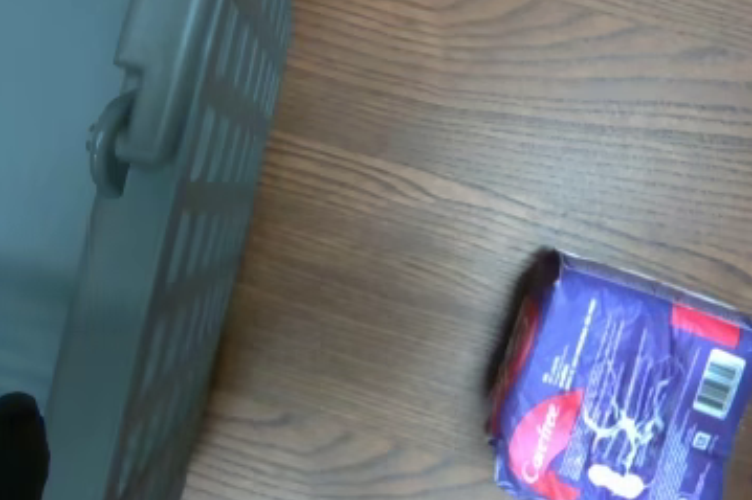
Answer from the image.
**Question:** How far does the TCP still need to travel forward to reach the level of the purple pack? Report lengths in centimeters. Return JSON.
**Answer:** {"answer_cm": 20.5}

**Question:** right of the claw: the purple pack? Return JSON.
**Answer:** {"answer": true}

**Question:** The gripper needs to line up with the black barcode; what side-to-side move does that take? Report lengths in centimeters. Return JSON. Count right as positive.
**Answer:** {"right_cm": 17.3}

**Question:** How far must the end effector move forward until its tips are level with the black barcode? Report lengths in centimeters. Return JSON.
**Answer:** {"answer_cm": 20.4}

